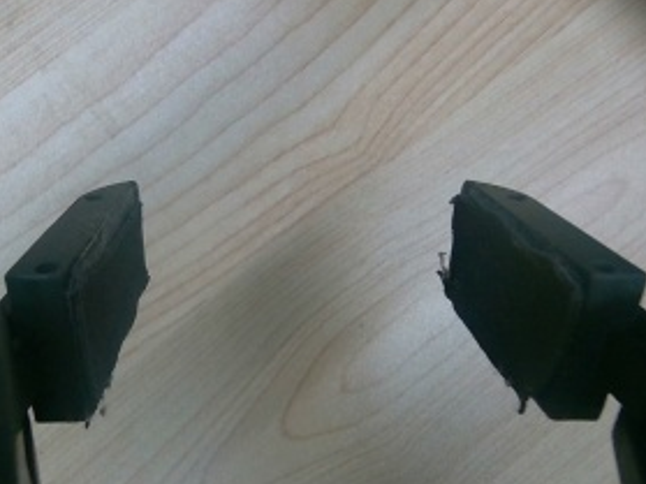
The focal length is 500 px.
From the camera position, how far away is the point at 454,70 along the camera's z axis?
15.8 cm

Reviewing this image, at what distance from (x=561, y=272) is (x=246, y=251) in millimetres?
90

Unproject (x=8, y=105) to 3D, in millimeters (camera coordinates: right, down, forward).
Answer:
(-96, -42, 141)

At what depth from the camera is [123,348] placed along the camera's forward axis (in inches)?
5.59

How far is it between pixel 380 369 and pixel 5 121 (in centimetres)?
13.5

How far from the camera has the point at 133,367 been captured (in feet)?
0.47

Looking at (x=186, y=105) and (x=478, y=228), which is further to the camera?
(x=186, y=105)

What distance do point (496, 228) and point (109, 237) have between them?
6.8 centimetres

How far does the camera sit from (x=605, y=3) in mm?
165

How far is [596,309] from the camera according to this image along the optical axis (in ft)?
0.25

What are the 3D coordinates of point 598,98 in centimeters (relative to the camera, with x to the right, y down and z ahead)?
(8.4, -4.4, 16.3)

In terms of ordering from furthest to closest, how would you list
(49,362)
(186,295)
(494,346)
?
(186,295), (494,346), (49,362)

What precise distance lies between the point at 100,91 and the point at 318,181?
72 millimetres

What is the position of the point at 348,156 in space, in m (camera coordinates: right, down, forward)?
(0.007, -0.026, 0.153)

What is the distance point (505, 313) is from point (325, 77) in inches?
3.65

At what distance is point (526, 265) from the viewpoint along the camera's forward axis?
86 millimetres

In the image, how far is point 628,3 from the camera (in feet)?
0.55

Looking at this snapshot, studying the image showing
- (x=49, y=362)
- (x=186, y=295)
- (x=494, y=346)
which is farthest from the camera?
(x=186, y=295)

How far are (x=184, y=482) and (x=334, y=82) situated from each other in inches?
4.97

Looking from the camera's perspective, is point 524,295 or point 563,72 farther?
point 563,72

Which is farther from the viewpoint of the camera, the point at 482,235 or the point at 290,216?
the point at 290,216

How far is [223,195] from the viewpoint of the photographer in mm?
148

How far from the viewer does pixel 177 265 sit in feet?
0.48
